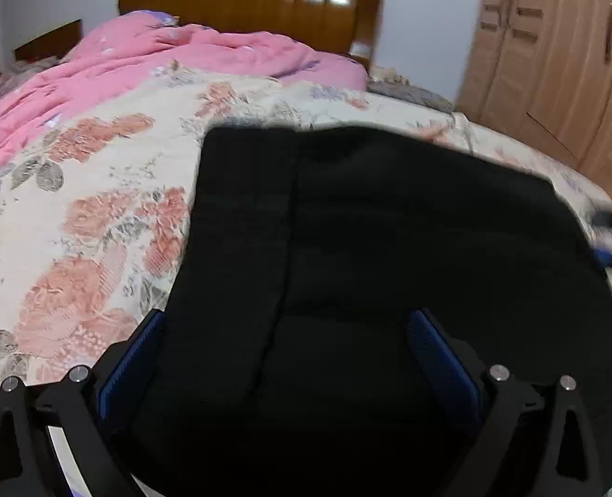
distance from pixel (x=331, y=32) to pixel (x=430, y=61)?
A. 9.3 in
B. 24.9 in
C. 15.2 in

B. 24.9 in

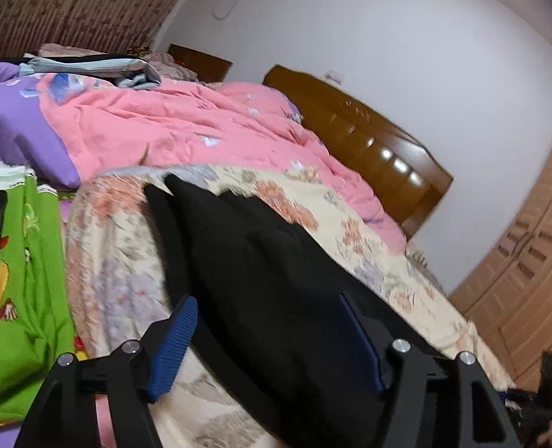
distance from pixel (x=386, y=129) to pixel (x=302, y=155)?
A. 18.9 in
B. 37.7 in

B. 37.7 in

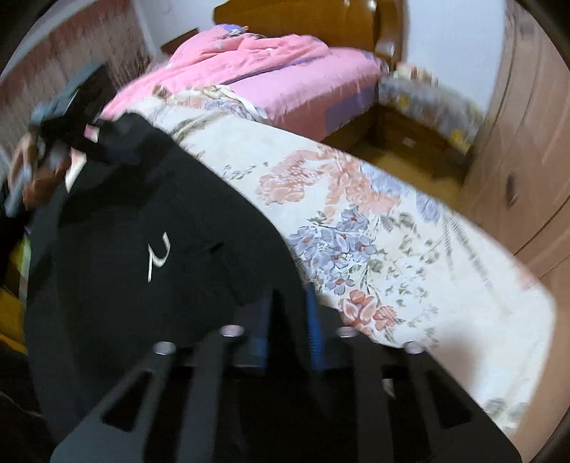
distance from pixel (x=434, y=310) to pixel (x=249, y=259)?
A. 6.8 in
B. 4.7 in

B. 4.7 in

